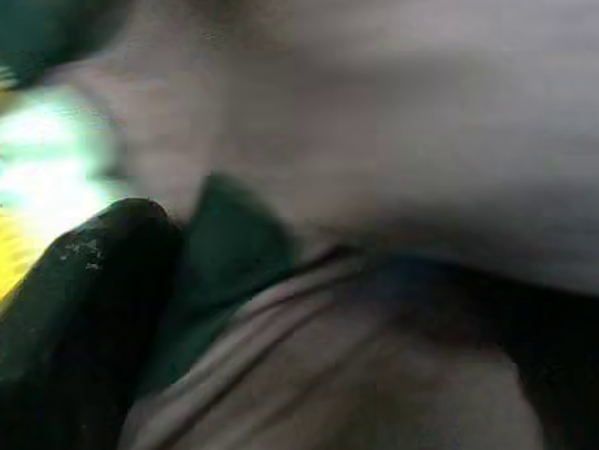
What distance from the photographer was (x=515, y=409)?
8.4 centimetres

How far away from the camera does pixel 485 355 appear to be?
0.269ft

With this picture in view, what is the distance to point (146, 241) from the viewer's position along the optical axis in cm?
8.5

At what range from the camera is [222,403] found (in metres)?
0.094

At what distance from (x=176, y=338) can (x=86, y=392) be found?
0.073ft

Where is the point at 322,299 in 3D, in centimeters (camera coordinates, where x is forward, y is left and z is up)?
(9.4, -0.4, -1.3)

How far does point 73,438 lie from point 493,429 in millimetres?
62

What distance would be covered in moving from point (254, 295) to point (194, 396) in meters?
0.020

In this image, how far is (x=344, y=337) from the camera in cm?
9.3

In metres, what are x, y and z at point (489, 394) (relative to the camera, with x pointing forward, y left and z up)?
(0.084, -0.030, -0.026)

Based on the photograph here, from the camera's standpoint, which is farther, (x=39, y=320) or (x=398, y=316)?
(x=398, y=316)

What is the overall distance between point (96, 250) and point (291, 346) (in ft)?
0.140

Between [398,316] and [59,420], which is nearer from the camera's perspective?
[59,420]

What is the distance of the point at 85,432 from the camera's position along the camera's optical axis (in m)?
0.066

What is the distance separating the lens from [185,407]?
9.2 cm

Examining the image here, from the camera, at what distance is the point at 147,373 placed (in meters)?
0.085

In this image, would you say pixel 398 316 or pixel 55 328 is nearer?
pixel 55 328

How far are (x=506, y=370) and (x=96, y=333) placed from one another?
0.194 feet

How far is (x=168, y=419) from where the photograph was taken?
3.60 inches

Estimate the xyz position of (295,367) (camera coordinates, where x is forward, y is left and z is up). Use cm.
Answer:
(9.8, 0.1, -2.6)

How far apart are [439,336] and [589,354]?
0.022 m
